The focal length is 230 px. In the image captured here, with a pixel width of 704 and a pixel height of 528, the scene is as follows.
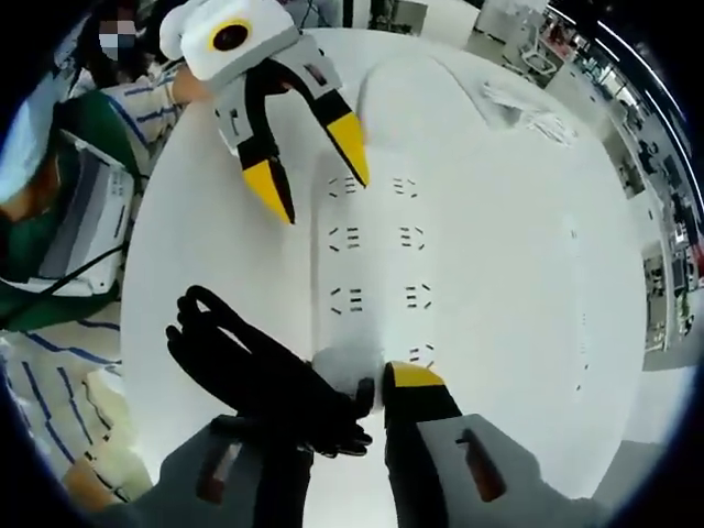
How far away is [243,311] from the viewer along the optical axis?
19.1 centimetres

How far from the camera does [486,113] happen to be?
0.268 m

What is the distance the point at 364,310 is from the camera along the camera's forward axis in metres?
0.148

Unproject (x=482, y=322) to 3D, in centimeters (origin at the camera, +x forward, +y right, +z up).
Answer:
(19.7, 13.1, -5.9)

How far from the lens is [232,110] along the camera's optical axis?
13.1cm

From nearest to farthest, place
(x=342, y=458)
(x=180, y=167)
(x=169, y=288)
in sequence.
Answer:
1. (x=342, y=458)
2. (x=169, y=288)
3. (x=180, y=167)

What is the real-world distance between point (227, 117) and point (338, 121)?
0.279 ft

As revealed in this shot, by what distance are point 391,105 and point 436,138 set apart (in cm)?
7.7

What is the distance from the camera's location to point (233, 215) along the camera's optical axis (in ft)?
0.691

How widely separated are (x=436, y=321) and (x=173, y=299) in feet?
0.853

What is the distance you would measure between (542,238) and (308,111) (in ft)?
1.119

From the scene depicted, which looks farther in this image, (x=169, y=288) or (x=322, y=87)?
(x=169, y=288)

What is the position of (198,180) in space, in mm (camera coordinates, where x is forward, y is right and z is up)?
(219, -175, 96)

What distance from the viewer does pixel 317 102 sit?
5.30 inches

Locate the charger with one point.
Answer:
[350,369]

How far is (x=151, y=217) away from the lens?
20.7cm

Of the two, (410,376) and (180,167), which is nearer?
(410,376)

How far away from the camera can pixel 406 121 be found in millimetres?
249
